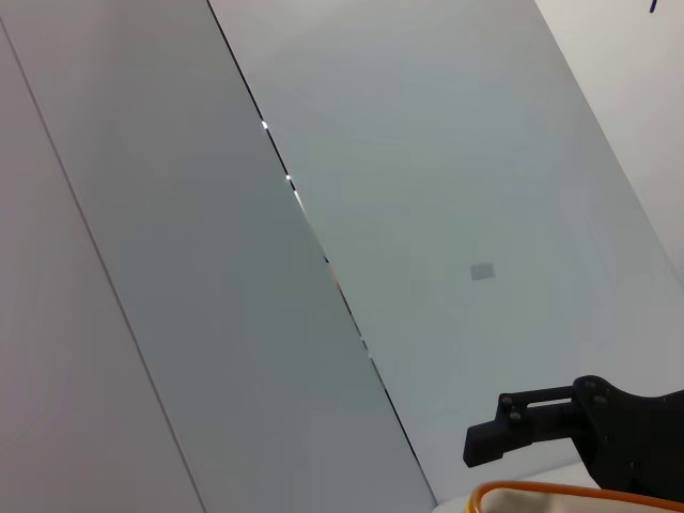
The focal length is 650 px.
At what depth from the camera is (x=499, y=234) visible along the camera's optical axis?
0.82m

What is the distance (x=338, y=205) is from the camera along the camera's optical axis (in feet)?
2.97

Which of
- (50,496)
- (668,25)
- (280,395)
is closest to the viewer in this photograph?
(50,496)

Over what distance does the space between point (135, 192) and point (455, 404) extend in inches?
19.33

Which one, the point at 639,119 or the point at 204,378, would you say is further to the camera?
the point at 639,119

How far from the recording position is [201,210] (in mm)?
724

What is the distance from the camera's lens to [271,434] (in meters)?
0.67

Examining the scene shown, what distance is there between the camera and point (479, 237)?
827mm

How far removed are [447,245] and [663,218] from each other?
83.0cm

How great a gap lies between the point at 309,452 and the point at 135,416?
0.759 ft

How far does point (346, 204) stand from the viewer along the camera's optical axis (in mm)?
899

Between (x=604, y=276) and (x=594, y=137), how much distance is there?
16.2cm

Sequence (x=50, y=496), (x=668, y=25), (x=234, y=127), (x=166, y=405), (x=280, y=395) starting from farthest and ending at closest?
1. (x=668, y=25)
2. (x=234, y=127)
3. (x=280, y=395)
4. (x=166, y=405)
5. (x=50, y=496)

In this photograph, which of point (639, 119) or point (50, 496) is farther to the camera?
point (639, 119)

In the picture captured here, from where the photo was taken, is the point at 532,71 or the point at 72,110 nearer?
the point at 72,110

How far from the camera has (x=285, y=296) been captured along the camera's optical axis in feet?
2.62

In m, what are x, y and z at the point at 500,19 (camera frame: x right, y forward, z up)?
(0.199, 0.788, 0.288)

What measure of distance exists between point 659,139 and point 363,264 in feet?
2.92

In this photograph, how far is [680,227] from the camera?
143.7 centimetres

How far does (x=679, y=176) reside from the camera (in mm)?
1423

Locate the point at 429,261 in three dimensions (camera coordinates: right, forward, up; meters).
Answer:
(0.125, 0.859, -0.002)

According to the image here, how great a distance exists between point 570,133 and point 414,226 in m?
0.22

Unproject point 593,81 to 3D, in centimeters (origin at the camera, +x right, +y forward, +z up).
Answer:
(57.7, 146.5, 39.7)
